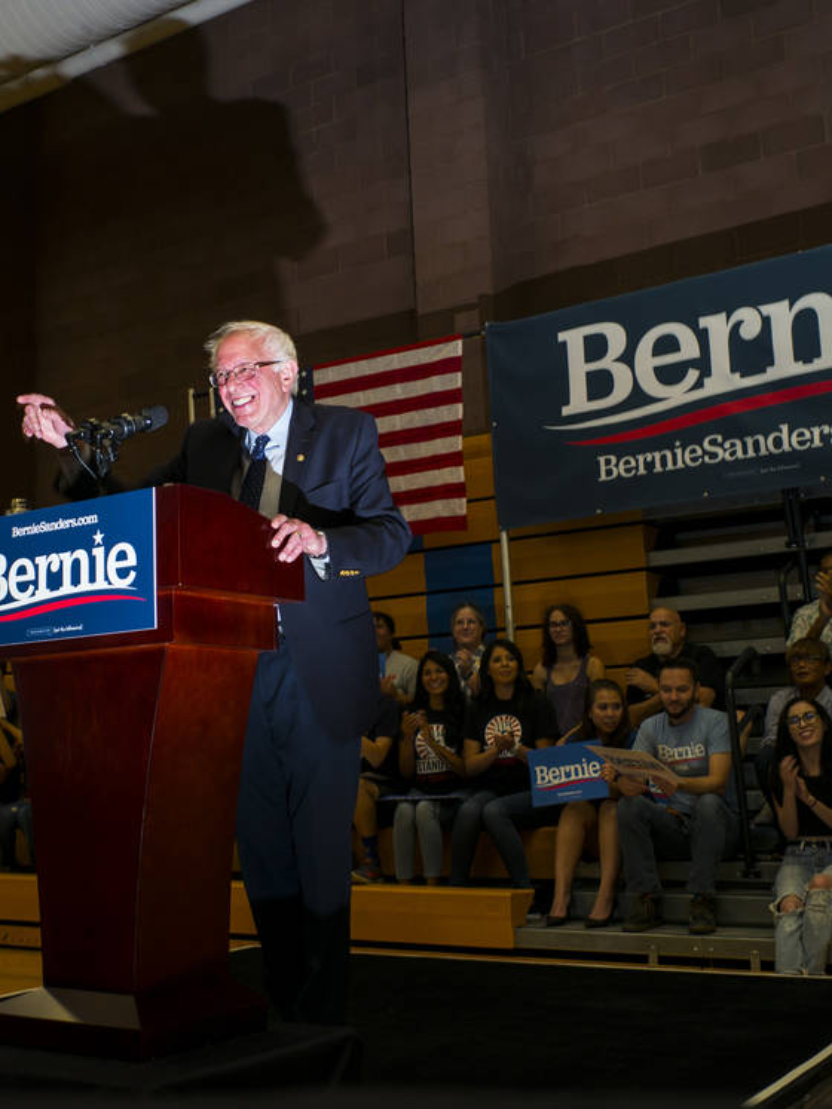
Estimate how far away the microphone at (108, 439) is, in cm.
196.8
